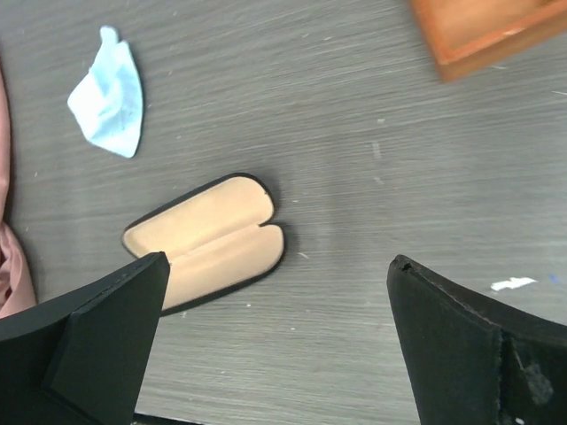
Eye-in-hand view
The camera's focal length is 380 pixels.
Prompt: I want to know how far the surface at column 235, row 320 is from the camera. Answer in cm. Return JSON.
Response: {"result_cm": 38.0}

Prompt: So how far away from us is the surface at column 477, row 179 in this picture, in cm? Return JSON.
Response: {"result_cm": 30.0}

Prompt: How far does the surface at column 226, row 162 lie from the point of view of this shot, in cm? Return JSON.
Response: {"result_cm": 38.3}

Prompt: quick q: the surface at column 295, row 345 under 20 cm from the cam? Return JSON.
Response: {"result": false}

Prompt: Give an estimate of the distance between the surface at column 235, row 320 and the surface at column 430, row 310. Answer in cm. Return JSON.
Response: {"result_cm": 29.7}

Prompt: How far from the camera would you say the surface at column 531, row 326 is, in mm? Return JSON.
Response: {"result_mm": 78}

